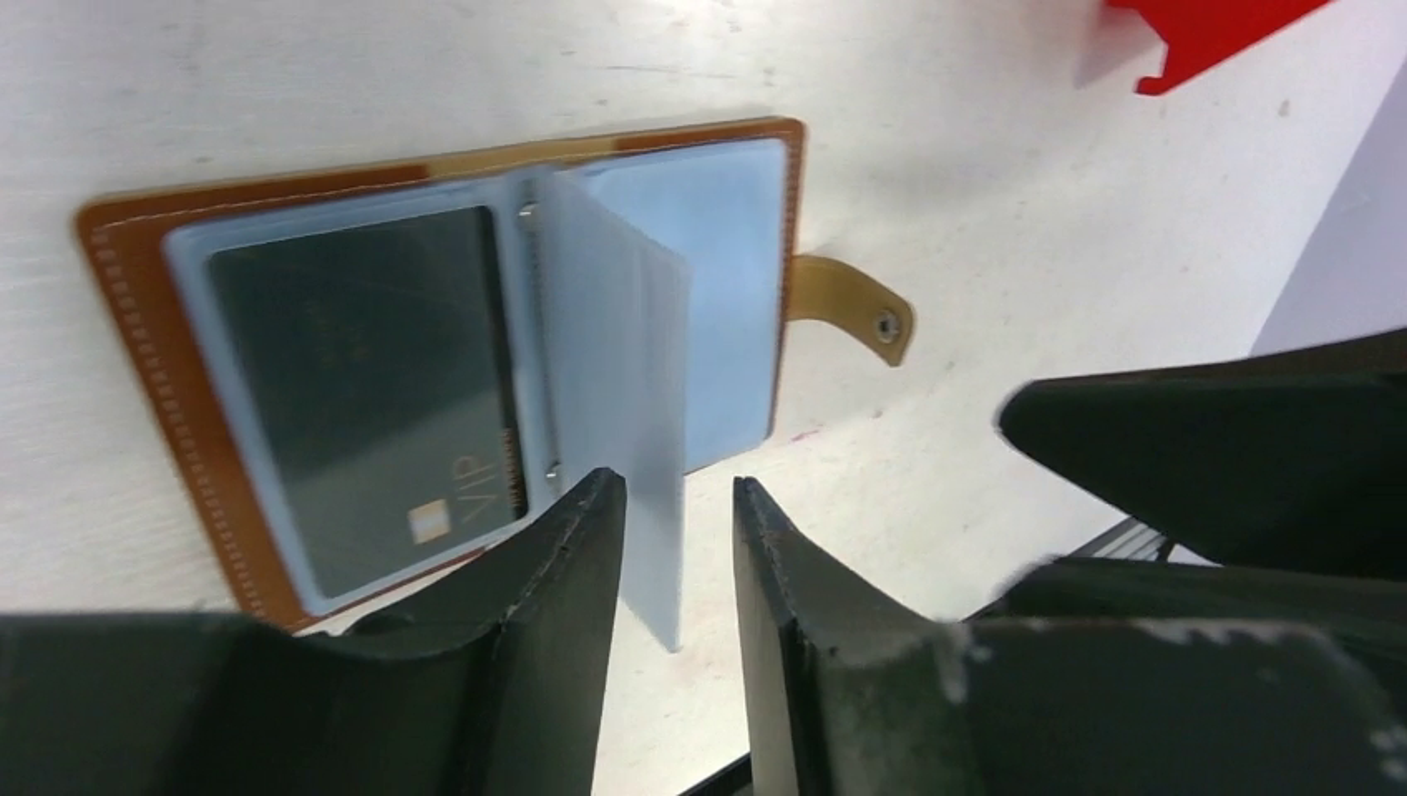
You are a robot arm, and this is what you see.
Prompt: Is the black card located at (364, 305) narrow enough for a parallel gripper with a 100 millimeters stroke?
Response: yes

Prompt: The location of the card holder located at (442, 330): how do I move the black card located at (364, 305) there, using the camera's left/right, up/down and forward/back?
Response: right 11 millimeters, down 4 millimeters, forward 12 millimeters

